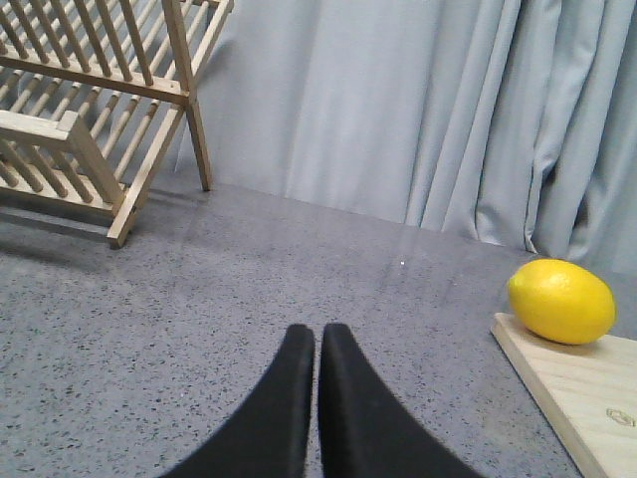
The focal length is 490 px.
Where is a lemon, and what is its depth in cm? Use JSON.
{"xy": [564, 304], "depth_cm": 37.5}
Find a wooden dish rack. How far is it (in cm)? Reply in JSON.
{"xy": [76, 57], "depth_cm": 50.8}
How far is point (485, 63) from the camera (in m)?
0.699
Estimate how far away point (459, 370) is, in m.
0.365
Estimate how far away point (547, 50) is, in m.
0.680
